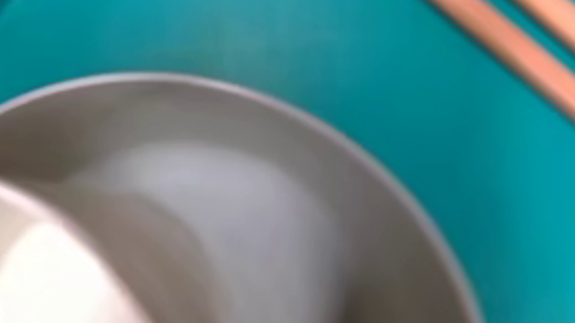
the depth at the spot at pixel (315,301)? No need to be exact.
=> About 162 millimetres.
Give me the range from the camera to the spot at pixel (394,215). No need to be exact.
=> Approximately 160 millimetres.
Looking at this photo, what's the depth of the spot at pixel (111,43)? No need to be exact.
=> About 169 millimetres.
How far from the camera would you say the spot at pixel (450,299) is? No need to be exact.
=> Estimated at 158 millimetres.
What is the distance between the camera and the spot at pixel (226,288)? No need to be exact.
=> The depth is 157 millimetres.
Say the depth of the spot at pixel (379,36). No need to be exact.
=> The camera is 167 millimetres from the spot at pixel (379,36).
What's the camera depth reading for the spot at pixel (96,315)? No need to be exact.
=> I'd say 149 millimetres.
